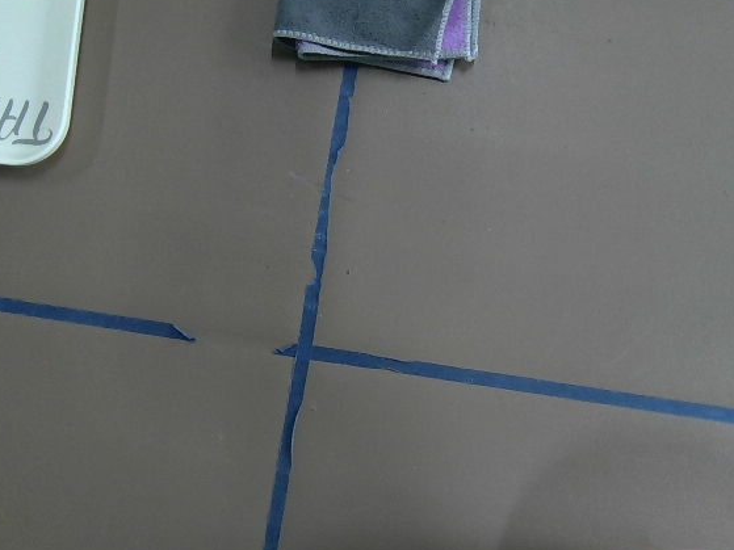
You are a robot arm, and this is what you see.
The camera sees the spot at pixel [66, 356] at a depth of 0.417m.
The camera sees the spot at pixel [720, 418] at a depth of 0.403m.
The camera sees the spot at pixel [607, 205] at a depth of 0.412m.
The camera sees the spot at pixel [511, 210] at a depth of 0.413m.
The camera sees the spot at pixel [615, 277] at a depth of 0.409m.
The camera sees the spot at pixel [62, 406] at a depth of 0.415m.
